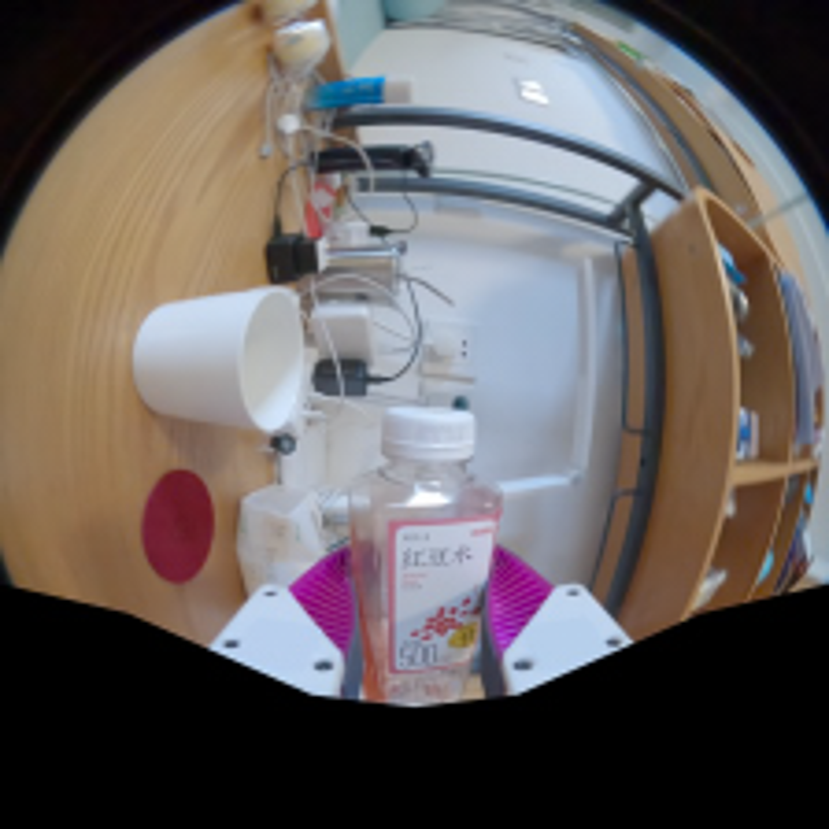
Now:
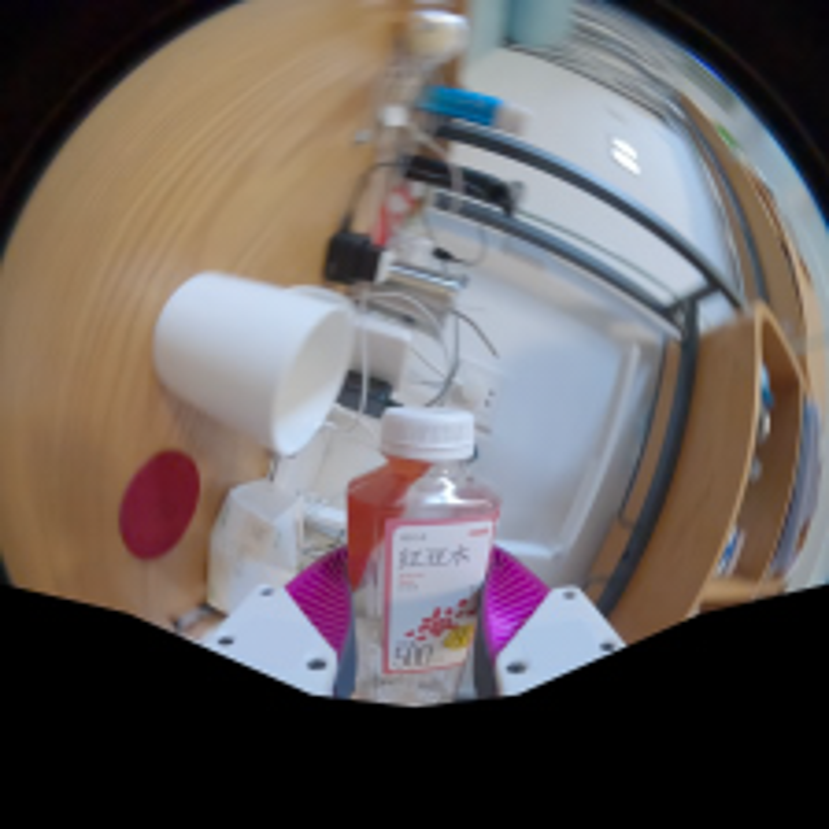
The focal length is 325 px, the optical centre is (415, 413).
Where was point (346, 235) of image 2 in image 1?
[279, 238]
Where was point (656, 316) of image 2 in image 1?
[602, 228]
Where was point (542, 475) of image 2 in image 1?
[536, 407]
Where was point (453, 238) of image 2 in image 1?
[385, 213]
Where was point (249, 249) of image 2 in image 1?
[195, 275]
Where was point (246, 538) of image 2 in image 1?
[268, 540]
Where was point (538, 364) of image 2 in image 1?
[500, 304]
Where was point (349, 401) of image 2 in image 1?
[329, 388]
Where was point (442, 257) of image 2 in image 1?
[379, 233]
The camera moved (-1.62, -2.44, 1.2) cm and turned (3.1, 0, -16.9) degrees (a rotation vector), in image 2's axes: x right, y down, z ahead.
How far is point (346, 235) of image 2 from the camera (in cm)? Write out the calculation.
Match in image 1: (279, 238)
Lens distortion: too large to triangulate
Estimated depth ≈ 25.8 cm
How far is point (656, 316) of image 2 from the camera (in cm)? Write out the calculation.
Match in image 1: (602, 228)
Lens distortion: too large to triangulate
Estimated depth ≈ 46.0 cm
